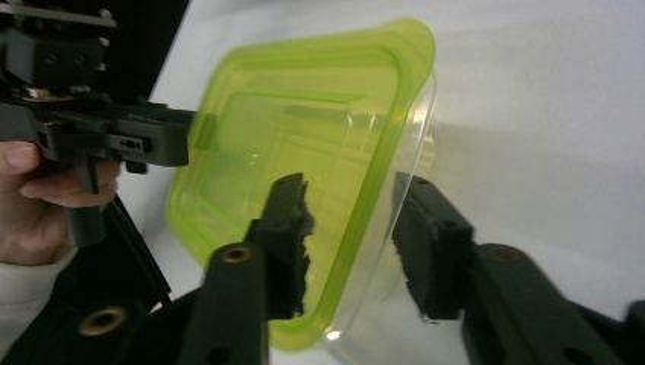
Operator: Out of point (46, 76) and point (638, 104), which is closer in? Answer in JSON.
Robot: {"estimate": "point (638, 104)"}
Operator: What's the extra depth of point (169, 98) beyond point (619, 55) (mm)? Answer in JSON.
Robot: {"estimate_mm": 293}
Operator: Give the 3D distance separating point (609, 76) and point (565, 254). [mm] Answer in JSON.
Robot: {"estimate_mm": 59}
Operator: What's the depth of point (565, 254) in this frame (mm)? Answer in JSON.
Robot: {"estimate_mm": 102}
